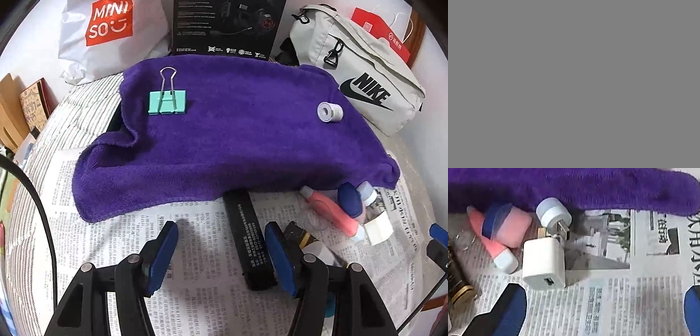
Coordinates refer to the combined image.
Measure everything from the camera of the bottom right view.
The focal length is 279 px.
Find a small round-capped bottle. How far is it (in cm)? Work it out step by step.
Pixel: (554, 215)
Endpoints: (540, 203), (569, 232)
Apparent span = √((569 − 540)² + (232 − 203)²) = 41 px
Physical span ≈ 3.2 cm
Depth = focal length × physical span ÷ apparent span = 279 × 3.2 ÷ 41 = 21.8 cm
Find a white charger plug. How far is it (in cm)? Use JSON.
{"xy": [545, 262], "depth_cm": 18.0}
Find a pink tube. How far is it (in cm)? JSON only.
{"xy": [496, 250], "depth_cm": 20.9}
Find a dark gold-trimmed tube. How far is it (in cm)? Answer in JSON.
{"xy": [453, 274], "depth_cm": 20.3}
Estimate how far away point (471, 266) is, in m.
0.217
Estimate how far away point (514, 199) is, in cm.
22.8
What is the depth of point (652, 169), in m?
0.196
